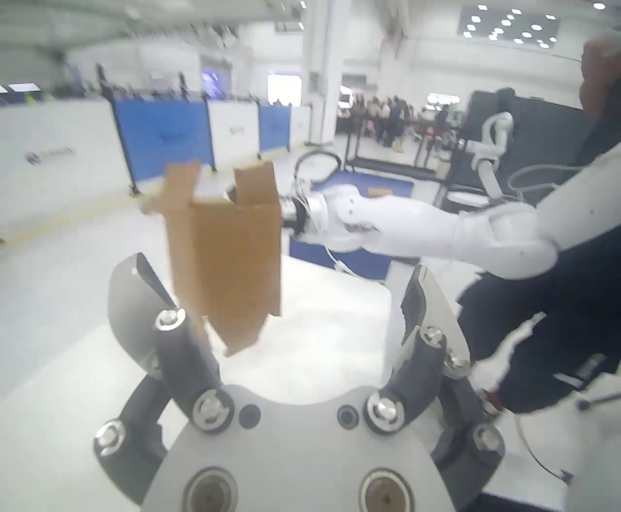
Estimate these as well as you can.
the surface at (455, 421) depth estimate (meters):
0.07
dist the surface at (455, 421) to the surface at (334, 4) (meters):
6.78
Euclidean the surface at (487, 50)–the surface at (130, 72) (meters):
7.60
camera range to the surface at (130, 72) (meters):
4.34
3D dist the surface at (400, 139) to the surface at (141, 140) (meters):
4.85
depth to the surface at (487, 50) (meters):
4.60
